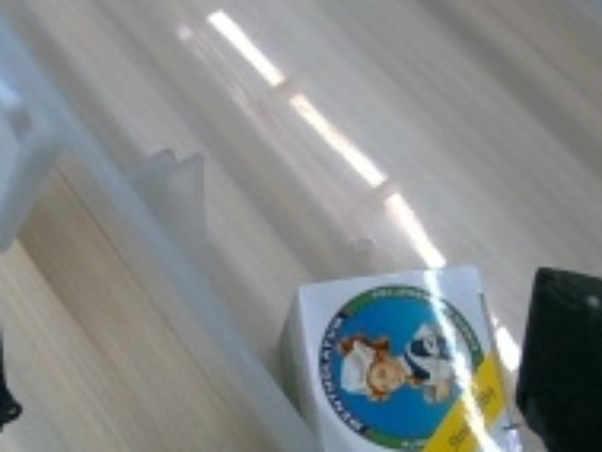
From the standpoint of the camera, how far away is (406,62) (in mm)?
280

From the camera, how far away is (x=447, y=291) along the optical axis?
168 mm

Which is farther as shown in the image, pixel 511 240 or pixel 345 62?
pixel 345 62

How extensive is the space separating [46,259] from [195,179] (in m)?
0.06

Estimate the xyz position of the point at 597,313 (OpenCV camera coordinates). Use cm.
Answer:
(3.4, 1.0, 8.7)

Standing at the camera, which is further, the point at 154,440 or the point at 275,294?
the point at 275,294

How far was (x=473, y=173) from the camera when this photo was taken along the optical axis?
26.3cm

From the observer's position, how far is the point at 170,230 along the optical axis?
24.1cm

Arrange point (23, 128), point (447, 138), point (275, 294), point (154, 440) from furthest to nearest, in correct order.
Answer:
point (447, 138) > point (275, 294) > point (154, 440) > point (23, 128)

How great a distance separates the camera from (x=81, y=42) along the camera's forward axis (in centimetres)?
26.8

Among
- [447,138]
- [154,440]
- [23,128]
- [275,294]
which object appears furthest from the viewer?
[447,138]

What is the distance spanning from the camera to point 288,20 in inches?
11.12

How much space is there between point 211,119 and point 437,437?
0.15m

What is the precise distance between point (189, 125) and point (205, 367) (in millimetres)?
91

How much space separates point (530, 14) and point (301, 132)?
108 millimetres

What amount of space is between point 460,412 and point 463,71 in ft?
0.53

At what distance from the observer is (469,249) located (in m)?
0.25

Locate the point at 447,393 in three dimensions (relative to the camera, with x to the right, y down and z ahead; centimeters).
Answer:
(3.2, 3.7, 15.8)

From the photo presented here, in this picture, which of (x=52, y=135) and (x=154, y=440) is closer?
(x=52, y=135)

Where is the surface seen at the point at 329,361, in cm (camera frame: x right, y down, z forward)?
(0.6, 3.1, 16.0)

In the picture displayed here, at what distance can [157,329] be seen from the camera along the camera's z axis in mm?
226

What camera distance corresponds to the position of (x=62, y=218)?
238 millimetres
